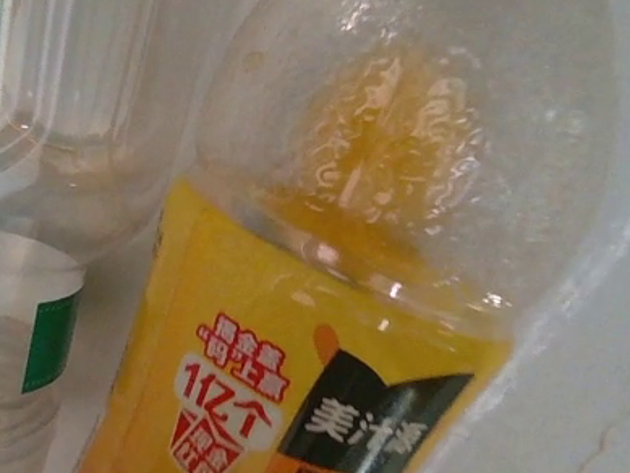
How far back from the lens is the yellow label @ <284, 415>?
Answer: 8.3 cm
